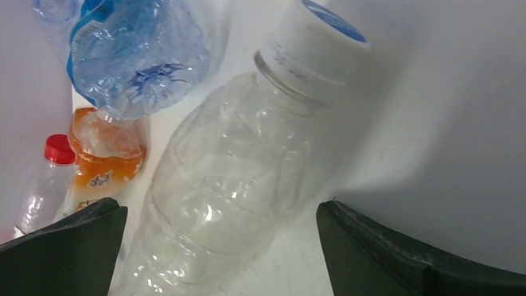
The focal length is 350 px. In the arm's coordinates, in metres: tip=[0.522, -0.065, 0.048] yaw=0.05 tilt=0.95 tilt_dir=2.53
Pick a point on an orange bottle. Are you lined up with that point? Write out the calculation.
Orange bottle: at (101, 159)
Where the gripper would land if it went straight down: (275, 182)
Error right in the picture: about -0.123 m
Error up in the picture: about -0.011 m (as if seen from straight overhead; perspective puts the point's pixel above the landing spot)
Picture right, in the arm's axes = (cos(yaw), sin(yaw)) = (cos(0.05), sin(0.05)) = (0.999, 0.050)
Picture up, in the arm's axes = (-sin(yaw), cos(yaw)) = (-0.050, 0.999)
Move = error right * picture right + error up * picture up = -0.123 * (0.999, 0.050) + (-0.011) * (-0.050, 0.999) = (-0.122, -0.017) m
New position = tip + move = (0.522, -0.065) + (-0.122, -0.017) = (0.400, -0.082) m
Length of the move = sqrt((-0.122)^2 + (-0.017)^2) = 0.123 m
Lined up (within 0.02 m)? 0.123 >= 0.02, so no
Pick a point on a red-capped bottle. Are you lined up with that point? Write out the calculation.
Red-capped bottle: at (44, 182)
Where the gripper would land if it went straight down: (275, 182)
Error right in the picture: about -0.278 m
Error up in the picture: about -0.076 m
Picture right, in the arm's axes = (cos(yaw), sin(yaw)) = (cos(0.05), sin(0.05)) = (0.999, 0.050)
Picture up, in the arm's axes = (-sin(yaw), cos(yaw)) = (-0.050, 0.999)
Move = error right * picture right + error up * picture up = -0.278 * (0.999, 0.050) + (-0.076) * (-0.050, 0.999) = (-0.274, -0.090) m
New position = tip + move = (0.522, -0.065) + (-0.274, -0.090) = (0.248, -0.155) m
Length of the move = sqrt((-0.274)^2 + (-0.090)^2) = 0.288 m
Lined up (within 0.02 m)? 0.288 >= 0.02, so no
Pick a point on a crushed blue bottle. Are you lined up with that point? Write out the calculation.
Crushed blue bottle: at (132, 44)
Where the gripper would land if it went straight down: (275, 182)
Error right in the picture: about -0.070 m
Error up in the picture: about 0.065 m
Picture right, in the arm's axes = (cos(yaw), sin(yaw)) = (cos(0.05), sin(0.05)) = (0.999, 0.050)
Picture up, in the arm's axes = (-sin(yaw), cos(yaw)) = (-0.050, 0.999)
Move = error right * picture right + error up * picture up = -0.070 * (0.999, 0.050) + 0.065 * (-0.050, 0.999) = (-0.073, 0.061) m
New position = tip + move = (0.522, -0.065) + (-0.073, 0.061) = (0.449, -0.004) m
Length of the move = sqrt((-0.073)^2 + 0.061^2) = 0.095 m
Lined up (within 0.02 m)? 0.095 >= 0.02, so no
